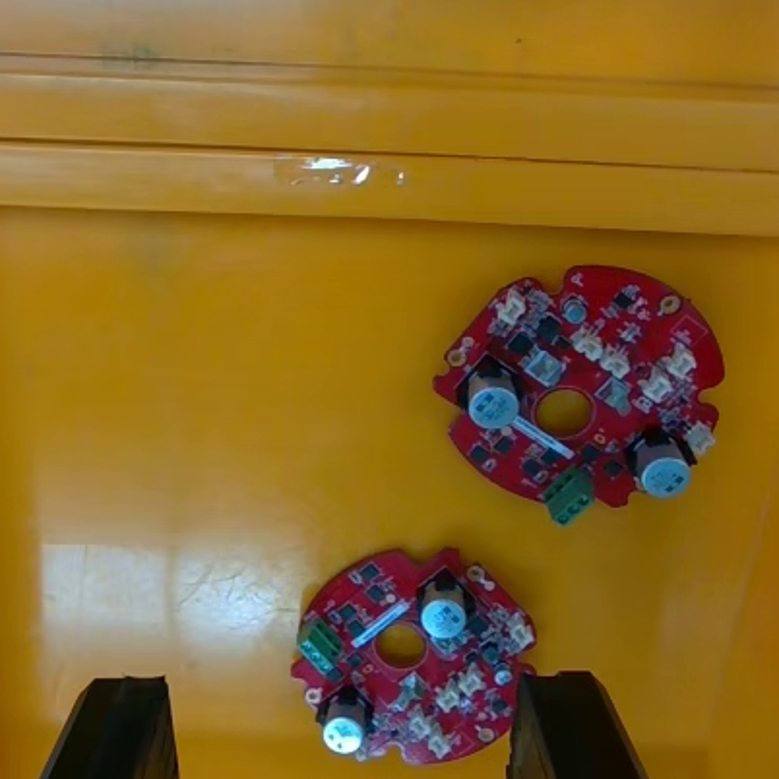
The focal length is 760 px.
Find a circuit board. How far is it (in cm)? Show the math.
Position in the image: (462, 696)
Endpoints: (339, 574), (493, 740)
Size in pixels = √((493 - 339)² + (740 - 574)²) = 226 px
Real size ≈ 9.1 cm
Distance = focal length × real size / size in pixels = 760 × 9.1 / 226 = 30.6 cm
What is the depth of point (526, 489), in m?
0.28
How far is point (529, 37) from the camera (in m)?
0.23
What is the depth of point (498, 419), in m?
0.24
